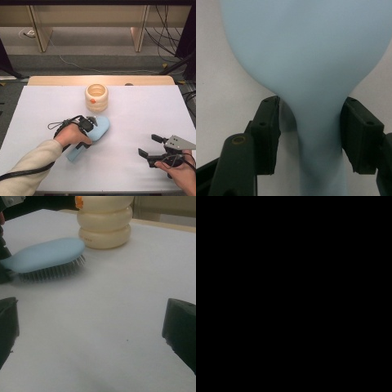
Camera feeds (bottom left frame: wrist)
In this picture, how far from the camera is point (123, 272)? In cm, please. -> 27.9 cm
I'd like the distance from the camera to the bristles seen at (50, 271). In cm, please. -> 28.0 cm
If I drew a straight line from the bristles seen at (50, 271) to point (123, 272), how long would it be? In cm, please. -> 11.6 cm
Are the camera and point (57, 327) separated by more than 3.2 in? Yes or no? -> yes
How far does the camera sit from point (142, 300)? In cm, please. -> 22.9 cm
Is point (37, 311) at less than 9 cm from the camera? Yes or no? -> no
